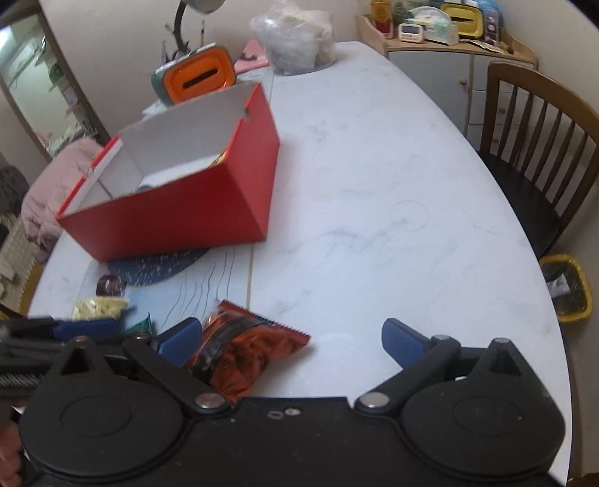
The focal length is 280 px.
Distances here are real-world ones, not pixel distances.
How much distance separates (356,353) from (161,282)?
0.227m

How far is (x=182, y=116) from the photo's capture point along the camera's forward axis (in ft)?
1.231

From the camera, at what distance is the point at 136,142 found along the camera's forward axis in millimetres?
405

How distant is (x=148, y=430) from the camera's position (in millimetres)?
42

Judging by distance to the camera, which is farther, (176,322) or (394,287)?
(176,322)

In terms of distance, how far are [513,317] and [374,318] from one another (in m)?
0.130

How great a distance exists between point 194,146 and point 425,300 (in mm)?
408

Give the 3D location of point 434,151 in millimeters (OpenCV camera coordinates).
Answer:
(188, -139, 323)

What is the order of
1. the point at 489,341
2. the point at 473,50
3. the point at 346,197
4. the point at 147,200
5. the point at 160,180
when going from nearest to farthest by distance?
the point at 489,341 → the point at 147,200 → the point at 346,197 → the point at 160,180 → the point at 473,50

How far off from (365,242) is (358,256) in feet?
0.061

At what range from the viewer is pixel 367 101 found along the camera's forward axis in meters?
0.441

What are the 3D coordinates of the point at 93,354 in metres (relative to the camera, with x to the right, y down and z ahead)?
(-0.062, 0.031, 0.066)

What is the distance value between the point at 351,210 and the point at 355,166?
0.256ft

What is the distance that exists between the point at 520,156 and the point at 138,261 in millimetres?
1088

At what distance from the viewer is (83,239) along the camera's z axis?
0.300 metres

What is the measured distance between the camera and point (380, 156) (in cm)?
33.9

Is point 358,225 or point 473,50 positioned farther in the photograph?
point 473,50

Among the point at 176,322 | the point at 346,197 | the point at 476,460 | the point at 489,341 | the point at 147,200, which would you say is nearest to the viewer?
the point at 476,460

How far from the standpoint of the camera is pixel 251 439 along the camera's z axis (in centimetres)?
4.5

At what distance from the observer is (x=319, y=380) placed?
201mm

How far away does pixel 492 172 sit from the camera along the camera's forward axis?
0.688 metres

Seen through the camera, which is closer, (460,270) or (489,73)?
(460,270)

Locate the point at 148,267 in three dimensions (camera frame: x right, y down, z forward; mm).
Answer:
(-184, 16, 318)
